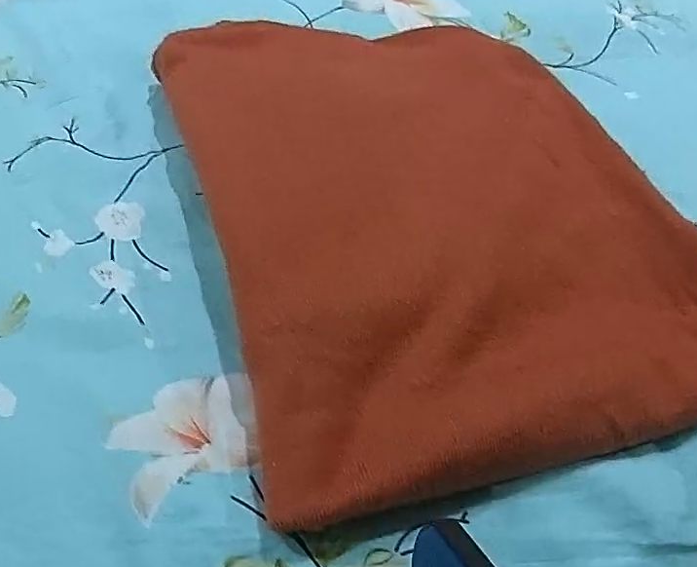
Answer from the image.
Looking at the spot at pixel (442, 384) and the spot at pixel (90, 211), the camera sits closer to the spot at pixel (442, 384).
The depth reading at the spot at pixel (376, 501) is 19.0 centimetres.
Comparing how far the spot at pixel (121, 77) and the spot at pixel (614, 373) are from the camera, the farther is the spot at pixel (121, 77).
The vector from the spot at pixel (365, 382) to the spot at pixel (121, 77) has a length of 32.0 centimetres.
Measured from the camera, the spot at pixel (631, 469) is 21.4 centimetres away.
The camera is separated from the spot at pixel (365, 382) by 20.8 centimetres.
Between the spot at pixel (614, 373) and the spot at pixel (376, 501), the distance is 11.2 centimetres.
